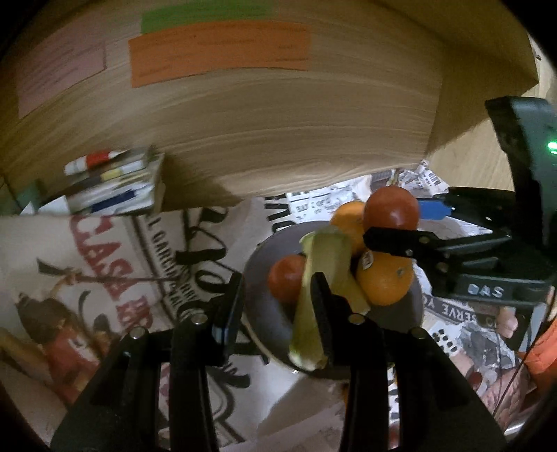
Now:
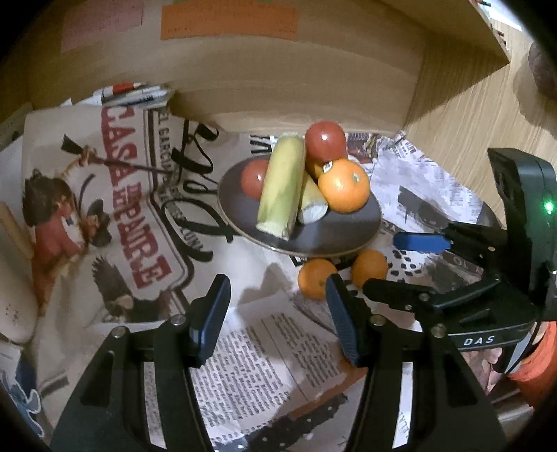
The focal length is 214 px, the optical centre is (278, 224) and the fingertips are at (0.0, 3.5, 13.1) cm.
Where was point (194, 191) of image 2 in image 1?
[209, 286]
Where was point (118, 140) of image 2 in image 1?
[103, 258]
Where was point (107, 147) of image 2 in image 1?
[92, 266]
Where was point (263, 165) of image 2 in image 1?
[294, 268]
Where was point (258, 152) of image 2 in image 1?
[276, 217]
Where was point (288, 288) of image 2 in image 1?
[333, 402]
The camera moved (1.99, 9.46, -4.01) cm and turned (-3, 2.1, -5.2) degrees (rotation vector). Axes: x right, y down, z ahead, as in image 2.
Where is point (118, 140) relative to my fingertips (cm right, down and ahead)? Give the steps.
Same point in image 1: (103, 258)
Lens distortion: too large to triangulate
Depth ≈ 16.3 cm
Right of the camera ≈ -16.6 cm
Down from the camera ≈ -8.7 cm
From the fingertips = (right, down, depth) − fingertips = (-16.6, -8.7, 16.3) − (0.0, 3.5, 13.1) = (-16.6, -12.2, 3.2) cm
Is that point where the fingertips would close? no
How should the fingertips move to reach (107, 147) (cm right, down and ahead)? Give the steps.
Same point in image 1: (92, 266)
Lens distortion: too large to triangulate
Depth ≈ 15.9 cm
Right of the camera ≈ -18.0 cm
Down from the camera ≈ -8.1 cm
From the fingertips = (right, down, depth) − fingertips = (-18.0, -8.1, 15.9) − (0.0, 3.5, 13.1) = (-18.0, -11.6, 2.8) cm
Is that point where the fingertips would close? no
